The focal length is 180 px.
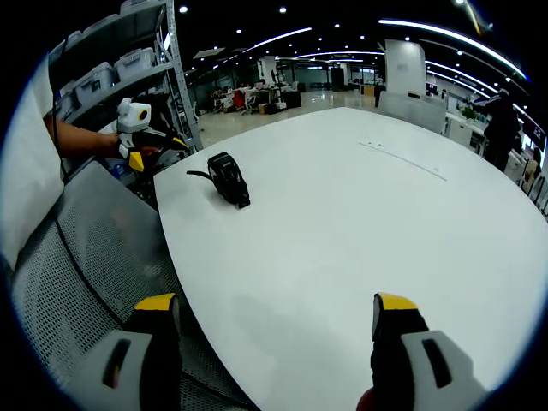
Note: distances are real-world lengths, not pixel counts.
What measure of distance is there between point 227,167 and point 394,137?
2.043ft

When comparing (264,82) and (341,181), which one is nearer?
(341,181)

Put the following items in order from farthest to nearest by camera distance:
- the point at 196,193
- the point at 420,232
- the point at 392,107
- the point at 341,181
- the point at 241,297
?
the point at 392,107, the point at 196,193, the point at 341,181, the point at 420,232, the point at 241,297

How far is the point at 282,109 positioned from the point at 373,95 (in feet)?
10.442

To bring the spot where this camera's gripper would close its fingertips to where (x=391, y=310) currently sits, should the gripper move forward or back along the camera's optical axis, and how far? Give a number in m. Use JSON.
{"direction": "back", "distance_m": 0.050}

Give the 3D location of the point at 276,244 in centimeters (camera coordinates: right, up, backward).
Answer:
(-0.1, -4.7, -25.6)

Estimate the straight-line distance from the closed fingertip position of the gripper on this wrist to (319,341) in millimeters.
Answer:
87

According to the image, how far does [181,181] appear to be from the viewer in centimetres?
45.3

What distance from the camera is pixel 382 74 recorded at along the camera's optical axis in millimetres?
3836

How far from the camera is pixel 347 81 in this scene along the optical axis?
16.417 ft

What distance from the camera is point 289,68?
4.834m

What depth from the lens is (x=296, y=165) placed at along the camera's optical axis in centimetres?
42.3

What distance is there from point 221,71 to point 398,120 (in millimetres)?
6391

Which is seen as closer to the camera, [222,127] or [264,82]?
[222,127]

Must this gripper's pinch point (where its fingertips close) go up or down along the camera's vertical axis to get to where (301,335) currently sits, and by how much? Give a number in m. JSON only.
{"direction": "down", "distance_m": 0.069}

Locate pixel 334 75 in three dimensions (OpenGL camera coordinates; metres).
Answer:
(2.056, 4.909, -4.955)

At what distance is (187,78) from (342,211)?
22.556ft

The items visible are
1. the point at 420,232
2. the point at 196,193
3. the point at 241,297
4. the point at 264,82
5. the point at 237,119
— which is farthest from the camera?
the point at 264,82

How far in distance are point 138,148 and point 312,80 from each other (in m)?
6.738

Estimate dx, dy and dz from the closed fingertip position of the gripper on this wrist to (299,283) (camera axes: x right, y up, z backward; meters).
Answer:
(0.022, -0.026, -0.080)

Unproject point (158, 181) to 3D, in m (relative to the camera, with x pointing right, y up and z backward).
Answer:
(-0.384, 0.095, -0.490)

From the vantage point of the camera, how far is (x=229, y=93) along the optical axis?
15.150 ft

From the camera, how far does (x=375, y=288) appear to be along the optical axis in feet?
0.601

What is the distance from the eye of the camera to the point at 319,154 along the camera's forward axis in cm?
45.7

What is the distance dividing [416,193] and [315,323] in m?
0.327

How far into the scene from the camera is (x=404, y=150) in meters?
0.457

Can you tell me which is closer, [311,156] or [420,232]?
[420,232]
